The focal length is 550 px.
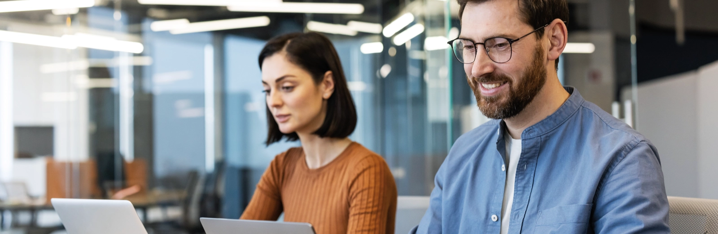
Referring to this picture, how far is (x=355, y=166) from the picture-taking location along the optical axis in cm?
151

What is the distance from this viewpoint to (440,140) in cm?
320

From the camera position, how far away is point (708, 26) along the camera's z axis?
21.2 ft

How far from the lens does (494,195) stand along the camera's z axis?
113cm

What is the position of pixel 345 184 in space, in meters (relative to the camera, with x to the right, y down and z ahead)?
(-0.04, 0.19, 1.50)

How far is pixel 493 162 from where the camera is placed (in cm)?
117

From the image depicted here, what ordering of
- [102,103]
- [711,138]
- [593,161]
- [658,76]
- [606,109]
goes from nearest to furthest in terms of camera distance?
[593,161], [711,138], [606,109], [102,103], [658,76]

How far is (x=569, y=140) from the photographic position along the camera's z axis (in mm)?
1041

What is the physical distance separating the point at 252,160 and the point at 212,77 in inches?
34.1

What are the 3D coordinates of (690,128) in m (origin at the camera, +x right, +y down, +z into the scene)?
(1.44, 0.05, 2.40)

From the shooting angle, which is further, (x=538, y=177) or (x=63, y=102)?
(x=63, y=102)

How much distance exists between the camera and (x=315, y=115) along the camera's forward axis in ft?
5.27

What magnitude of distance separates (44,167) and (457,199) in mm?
4473

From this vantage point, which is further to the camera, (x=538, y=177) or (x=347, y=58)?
(x=347, y=58)

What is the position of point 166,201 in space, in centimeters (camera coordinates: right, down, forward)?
(-181, 79, 519)

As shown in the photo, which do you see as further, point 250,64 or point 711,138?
point 250,64

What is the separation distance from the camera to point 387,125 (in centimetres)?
418

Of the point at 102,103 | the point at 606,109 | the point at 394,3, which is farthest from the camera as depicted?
the point at 102,103

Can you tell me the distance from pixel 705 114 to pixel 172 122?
14.4 ft

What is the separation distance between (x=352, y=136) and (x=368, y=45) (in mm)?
735

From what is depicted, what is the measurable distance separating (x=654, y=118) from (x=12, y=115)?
184 inches

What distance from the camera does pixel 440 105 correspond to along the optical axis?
129 inches

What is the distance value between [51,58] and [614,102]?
14.5 ft
